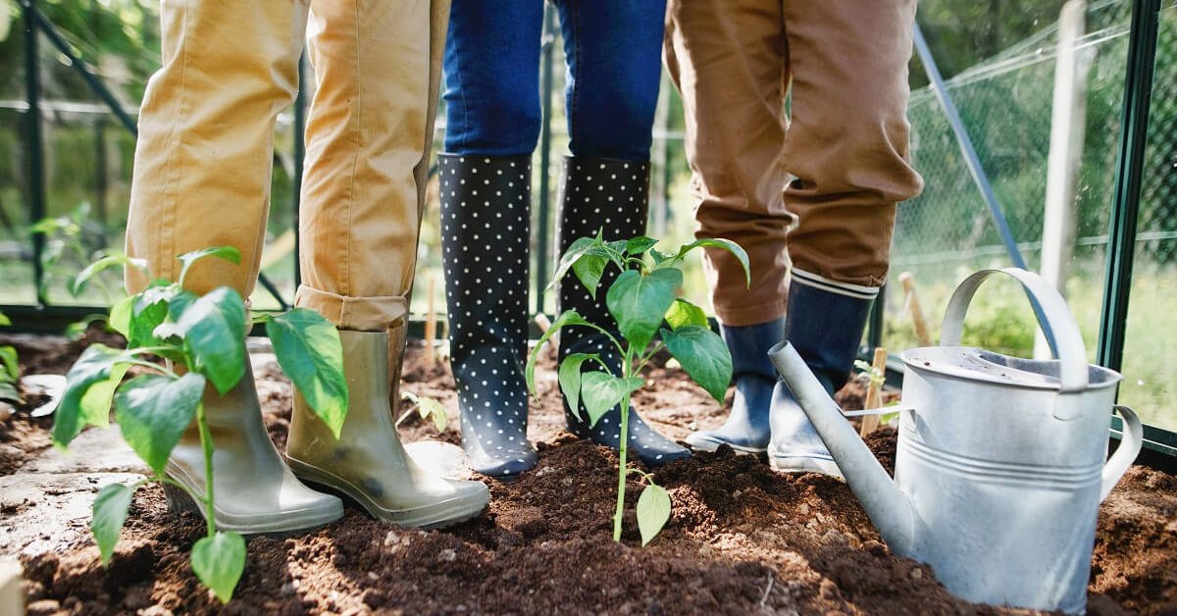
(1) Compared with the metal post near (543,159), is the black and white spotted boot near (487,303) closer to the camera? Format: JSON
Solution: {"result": true}
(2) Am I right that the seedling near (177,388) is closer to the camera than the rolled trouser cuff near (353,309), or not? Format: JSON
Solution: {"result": true}
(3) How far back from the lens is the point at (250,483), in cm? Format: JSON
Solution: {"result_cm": 88.7}
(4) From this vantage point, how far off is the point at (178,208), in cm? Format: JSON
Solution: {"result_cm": 86.0}
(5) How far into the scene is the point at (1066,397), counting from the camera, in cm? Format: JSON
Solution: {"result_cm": 79.3}
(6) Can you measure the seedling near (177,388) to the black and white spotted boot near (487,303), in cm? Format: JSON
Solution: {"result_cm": 50.4}
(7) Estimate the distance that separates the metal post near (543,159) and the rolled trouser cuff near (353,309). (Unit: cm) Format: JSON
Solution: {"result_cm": 119.2}
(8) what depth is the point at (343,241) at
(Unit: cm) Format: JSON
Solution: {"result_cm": 93.7}
